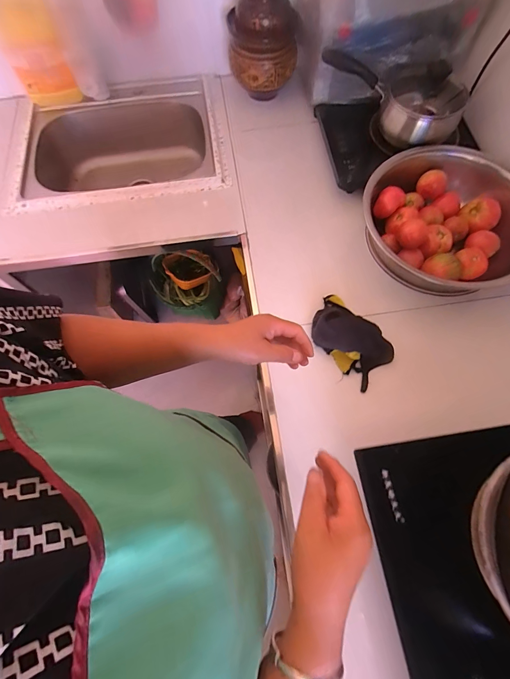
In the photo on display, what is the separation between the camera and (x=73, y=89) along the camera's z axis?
3.111 feet

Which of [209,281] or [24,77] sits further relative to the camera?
[209,281]

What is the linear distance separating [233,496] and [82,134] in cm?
128.2

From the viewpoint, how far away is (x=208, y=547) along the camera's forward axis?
0.609 ft

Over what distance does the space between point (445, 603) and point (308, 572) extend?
0.488m

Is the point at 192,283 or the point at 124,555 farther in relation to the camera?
the point at 192,283

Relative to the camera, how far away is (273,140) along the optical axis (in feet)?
3.127

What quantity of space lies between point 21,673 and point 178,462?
0.110m

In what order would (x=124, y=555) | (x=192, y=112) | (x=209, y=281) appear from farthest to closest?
1. (x=209, y=281)
2. (x=192, y=112)
3. (x=124, y=555)

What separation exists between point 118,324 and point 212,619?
0.940 feet

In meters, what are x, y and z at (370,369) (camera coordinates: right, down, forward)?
(0.230, 0.059, 0.631)

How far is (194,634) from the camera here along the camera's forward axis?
0.161 m

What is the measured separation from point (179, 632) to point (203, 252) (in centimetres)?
131.2

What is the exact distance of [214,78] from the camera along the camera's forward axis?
997mm

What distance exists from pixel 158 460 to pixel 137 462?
16 millimetres

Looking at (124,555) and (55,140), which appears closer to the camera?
(124,555)

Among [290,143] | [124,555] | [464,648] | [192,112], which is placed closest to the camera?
[124,555]

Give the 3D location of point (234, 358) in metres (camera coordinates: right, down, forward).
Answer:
(-0.025, 0.023, 0.384)

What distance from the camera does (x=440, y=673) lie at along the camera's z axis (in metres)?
0.551

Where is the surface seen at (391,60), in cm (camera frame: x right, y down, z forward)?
(32.0, -65.6, 74.4)

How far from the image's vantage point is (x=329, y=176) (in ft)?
3.570

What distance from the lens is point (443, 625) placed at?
0.553 m

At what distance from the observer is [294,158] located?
1.027 m
